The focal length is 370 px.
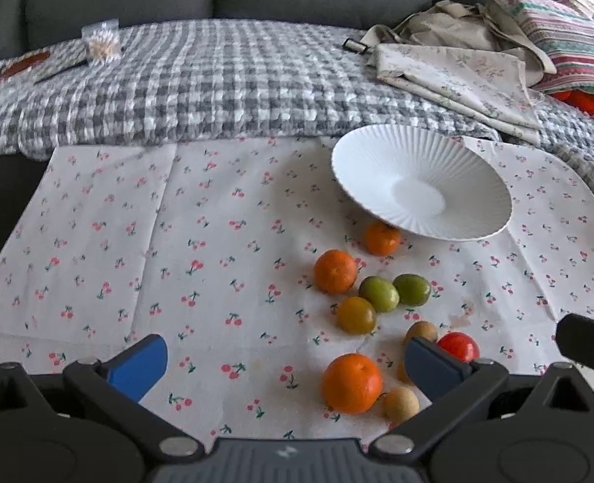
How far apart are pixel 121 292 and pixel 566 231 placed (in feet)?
1.722

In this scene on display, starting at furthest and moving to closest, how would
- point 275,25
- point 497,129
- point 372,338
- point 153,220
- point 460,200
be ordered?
point 275,25 > point 497,129 > point 460,200 > point 153,220 > point 372,338

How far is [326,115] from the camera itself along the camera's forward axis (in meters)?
0.481

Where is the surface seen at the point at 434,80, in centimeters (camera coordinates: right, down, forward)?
(21.9, -25.7, 51.5)

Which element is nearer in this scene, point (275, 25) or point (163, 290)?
point (163, 290)

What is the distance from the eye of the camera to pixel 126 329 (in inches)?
10.83

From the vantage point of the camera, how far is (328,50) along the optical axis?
0.638m

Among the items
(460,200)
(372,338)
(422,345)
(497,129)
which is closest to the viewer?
(422,345)

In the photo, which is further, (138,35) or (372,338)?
(138,35)

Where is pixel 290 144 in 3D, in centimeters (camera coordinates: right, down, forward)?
(-0.8, -12.7, 47.1)

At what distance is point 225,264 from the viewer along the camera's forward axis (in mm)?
333

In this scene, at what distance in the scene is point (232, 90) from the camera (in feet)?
1.545

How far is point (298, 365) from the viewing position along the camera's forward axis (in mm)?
266

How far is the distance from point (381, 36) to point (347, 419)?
786 millimetres

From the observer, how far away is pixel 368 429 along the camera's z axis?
23.2 cm

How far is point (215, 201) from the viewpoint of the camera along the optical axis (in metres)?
0.388

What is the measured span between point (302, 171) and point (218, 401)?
28.4 centimetres

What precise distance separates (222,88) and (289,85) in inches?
3.69

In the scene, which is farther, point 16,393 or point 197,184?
point 197,184

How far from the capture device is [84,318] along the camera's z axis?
27.7cm

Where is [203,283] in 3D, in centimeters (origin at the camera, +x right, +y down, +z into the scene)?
(-8.2, 3.7, 31.6)

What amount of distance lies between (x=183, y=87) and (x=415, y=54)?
45.0 cm

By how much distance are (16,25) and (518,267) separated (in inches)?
50.96
